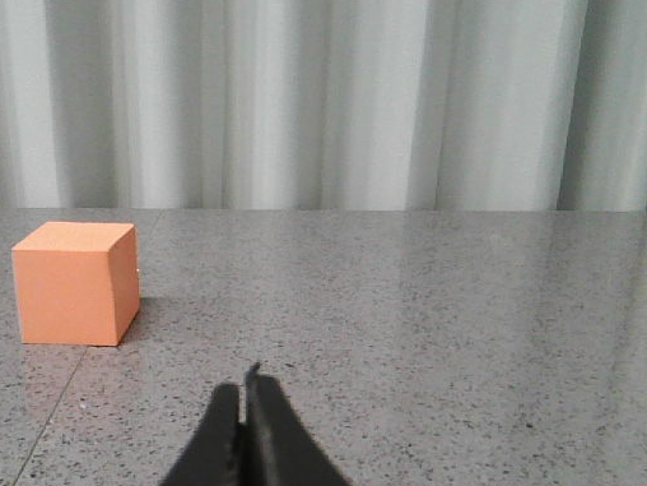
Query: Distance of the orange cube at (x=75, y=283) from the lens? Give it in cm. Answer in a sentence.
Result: The estimated depth of the orange cube at (x=75, y=283) from the camera is 37.9 centimetres.
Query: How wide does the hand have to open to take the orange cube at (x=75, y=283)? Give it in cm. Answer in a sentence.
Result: The orange cube at (x=75, y=283) measures 8.2 centimetres across.
